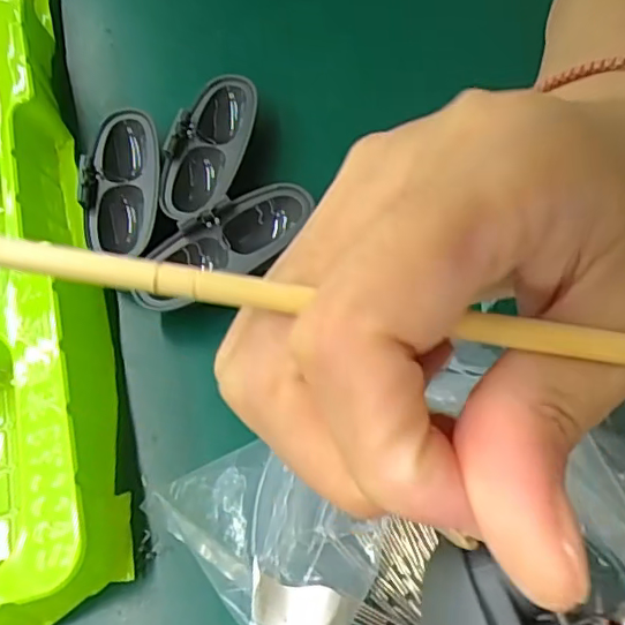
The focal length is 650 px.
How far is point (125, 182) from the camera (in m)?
0.230
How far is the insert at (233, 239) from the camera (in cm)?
22.4
